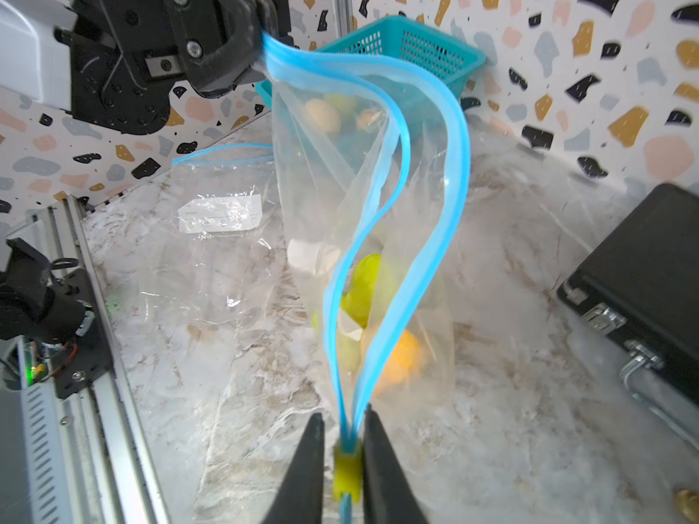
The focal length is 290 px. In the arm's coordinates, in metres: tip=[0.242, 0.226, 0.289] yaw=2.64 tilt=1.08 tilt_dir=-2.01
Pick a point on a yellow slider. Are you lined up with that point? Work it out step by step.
Yellow slider: at (345, 471)
Spot straight below the gripper: (346, 427)
Offset right in the picture ≈ 0.000 m
Offset up in the picture ≈ -0.010 m
Picture right, in the arm's axes = (cos(yaw), sin(yaw)) = (cos(2.64), sin(2.64)) = (-0.877, 0.481)
Picture up, in the arm's axes = (-sin(yaw), cos(yaw)) = (-0.481, -0.877)
Move = offset right * picture right + offset up * picture up = 0.000 * (-0.877, 0.481) + (-0.010) * (-0.481, -0.877) = (0.005, 0.009) m
New position = tip + move = (0.242, 0.226) + (0.005, 0.009) = (0.247, 0.235) m
Distance to move = sqrt(0.005^2 + 0.009^2) = 0.010 m
Lined up (within 0.02 m)? 0.010 < 0.02, so yes
